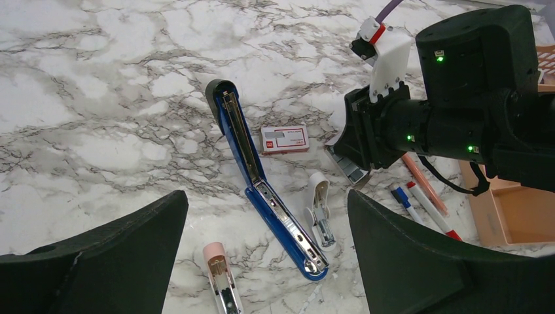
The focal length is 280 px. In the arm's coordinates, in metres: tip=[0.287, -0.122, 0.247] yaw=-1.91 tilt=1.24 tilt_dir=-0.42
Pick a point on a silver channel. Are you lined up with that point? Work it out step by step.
Silver channel: pixel (317, 263)
Going straight down, the gripper lands at: (231, 237)
Error right in the picture ~ 0.105 m
Error up in the picture ~ -0.031 m
Picture right, in the arm's axes = (cos(yaw), sin(yaw)) = (cos(-1.91), sin(-1.91)) = (-0.333, -0.943)
Picture up, in the arm's axes = (-sin(yaw), cos(yaw)) = (0.943, -0.333)
Move = error right * picture right + error up * picture up = 0.105 * (-0.333, -0.943) + (-0.031) * (0.943, -0.333) = (-0.064, -0.089) m
Goal = tip + move = (0.287, -0.122) + (-0.064, -0.089) = (0.223, -0.211) m
Length of the move = sqrt((-0.064)**2 + (-0.089)**2) = 0.110 m
Lined up (within 0.02 m)? 0.110 >= 0.02, so no
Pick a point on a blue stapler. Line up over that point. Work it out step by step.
Blue stapler: pixel (301, 248)
Going straight down, the gripper lands at: (231, 237)
Error right in the picture ~ 0.085 m
Error up in the picture ~ -0.012 m
Picture right, in the arm's axes = (cos(yaw), sin(yaw)) = (cos(-1.91), sin(-1.91)) = (-0.333, -0.943)
Picture up, in the arm's axes = (-sin(yaw), cos(yaw)) = (0.943, -0.333)
Move = error right * picture right + error up * picture up = 0.085 * (-0.333, -0.943) + (-0.012) * (0.943, -0.333) = (-0.040, -0.076) m
Goal = tip + move = (0.287, -0.122) + (-0.040, -0.076) = (0.247, -0.198) m
Length of the move = sqrt((-0.040)**2 + (-0.076)**2) = 0.086 m
Lined up before the move (within 0.02 m)? 0.086 >= 0.02, so no
